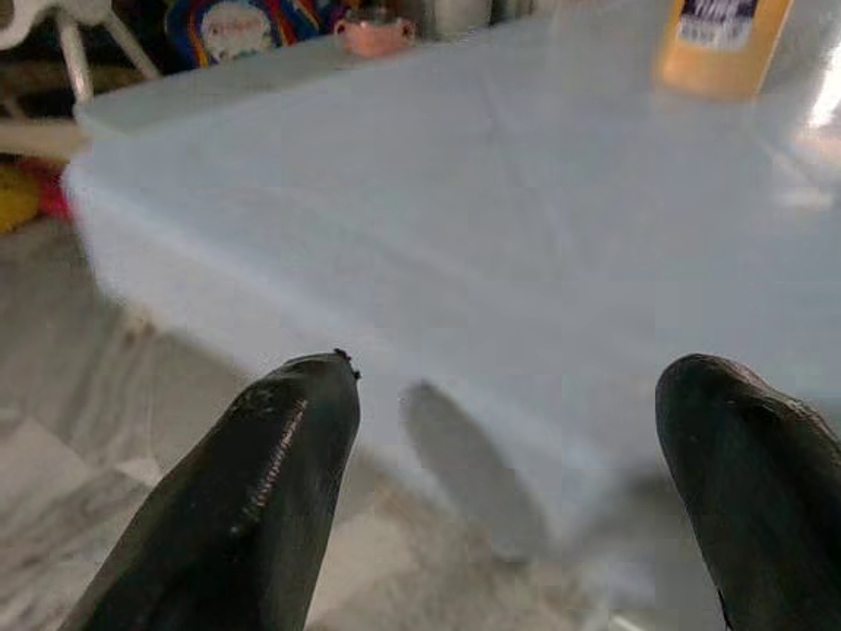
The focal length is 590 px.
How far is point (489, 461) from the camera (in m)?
0.125
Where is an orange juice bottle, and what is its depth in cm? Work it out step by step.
Location: (720, 43)
Edges: (668, 28), (771, 54)
Size in pixels = √((771 − 668)² + (54 − 28)²) = 106 px
Real size ≈ 5.0 cm
Distance from the camera = focal length × real size ÷ size in pixels = 590 × 5.0 ÷ 106 = 27.8 cm
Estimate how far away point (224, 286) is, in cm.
15.3
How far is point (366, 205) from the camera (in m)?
0.176
